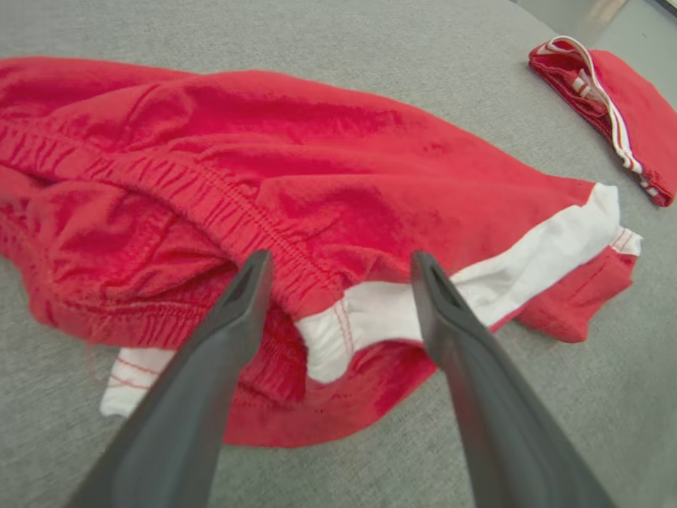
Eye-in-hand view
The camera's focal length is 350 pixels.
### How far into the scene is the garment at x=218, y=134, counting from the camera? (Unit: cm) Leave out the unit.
13.0

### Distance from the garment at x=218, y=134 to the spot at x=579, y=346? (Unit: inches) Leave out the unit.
8.3

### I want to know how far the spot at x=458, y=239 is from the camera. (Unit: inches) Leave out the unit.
5.3

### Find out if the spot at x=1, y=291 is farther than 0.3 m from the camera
No

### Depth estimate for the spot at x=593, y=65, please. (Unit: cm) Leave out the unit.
30.2

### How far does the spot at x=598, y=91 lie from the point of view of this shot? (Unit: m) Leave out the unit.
0.301

